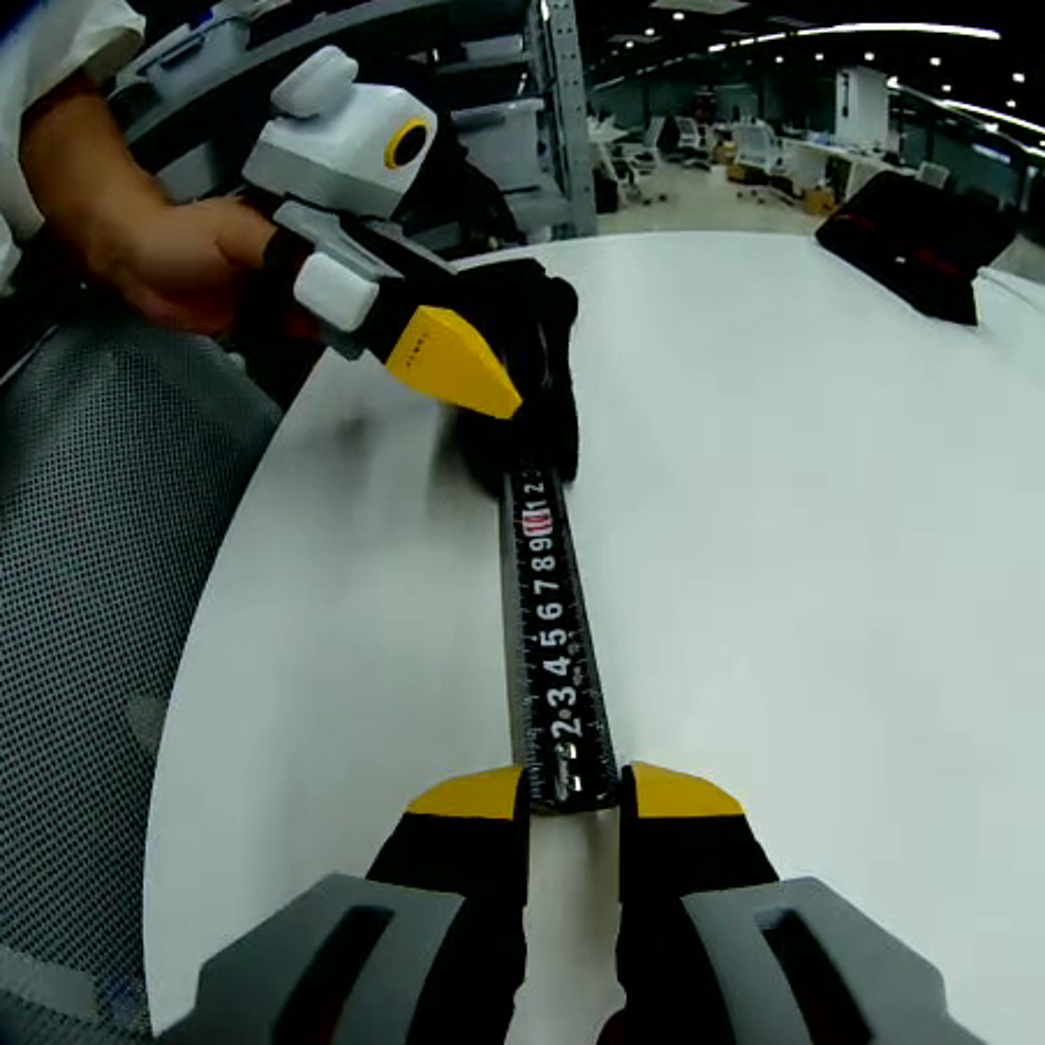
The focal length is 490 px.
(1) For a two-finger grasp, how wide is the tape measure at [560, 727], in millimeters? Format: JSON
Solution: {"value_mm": 23}
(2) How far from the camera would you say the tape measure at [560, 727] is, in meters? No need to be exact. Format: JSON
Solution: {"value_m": 0.12}
